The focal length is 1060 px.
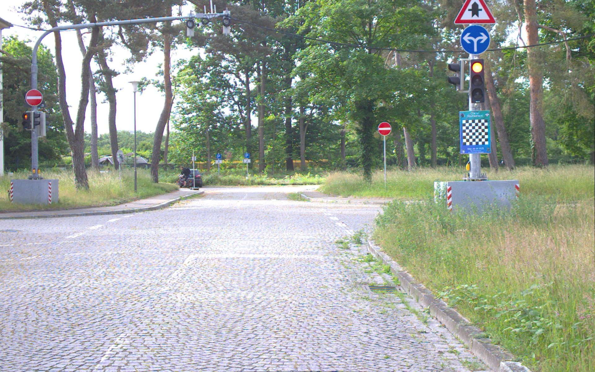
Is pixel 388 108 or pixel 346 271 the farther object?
pixel 388 108

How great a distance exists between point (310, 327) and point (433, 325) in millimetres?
1503

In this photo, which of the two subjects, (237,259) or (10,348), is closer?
(10,348)

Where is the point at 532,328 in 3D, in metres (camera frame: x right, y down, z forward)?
(1.94, 1.20, 8.72)

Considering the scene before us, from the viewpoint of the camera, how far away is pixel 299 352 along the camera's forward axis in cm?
874

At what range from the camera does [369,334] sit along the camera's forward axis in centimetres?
981

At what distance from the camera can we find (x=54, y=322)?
34.3 feet

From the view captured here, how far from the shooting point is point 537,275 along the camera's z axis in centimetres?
998

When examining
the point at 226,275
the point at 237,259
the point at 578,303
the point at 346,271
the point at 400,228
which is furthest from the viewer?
the point at 400,228

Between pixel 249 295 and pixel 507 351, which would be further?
pixel 249 295

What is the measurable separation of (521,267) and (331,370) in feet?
9.64

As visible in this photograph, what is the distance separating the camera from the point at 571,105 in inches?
1663

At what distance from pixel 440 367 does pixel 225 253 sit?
10.0m

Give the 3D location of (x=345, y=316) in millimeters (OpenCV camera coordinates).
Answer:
(523, 1381, 11039)

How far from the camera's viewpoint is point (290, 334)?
9619 millimetres

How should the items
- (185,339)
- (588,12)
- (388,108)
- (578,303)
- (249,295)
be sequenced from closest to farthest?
(578,303) → (185,339) → (249,295) → (588,12) → (388,108)

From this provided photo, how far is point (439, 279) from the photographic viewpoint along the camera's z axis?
515 inches

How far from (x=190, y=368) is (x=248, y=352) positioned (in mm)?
798

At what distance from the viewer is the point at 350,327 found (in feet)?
33.5

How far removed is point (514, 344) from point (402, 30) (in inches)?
1755

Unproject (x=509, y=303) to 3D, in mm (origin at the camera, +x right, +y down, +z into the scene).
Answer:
(1937, 1089, 9603)

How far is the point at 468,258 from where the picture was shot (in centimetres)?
1264

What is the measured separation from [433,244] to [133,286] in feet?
17.3
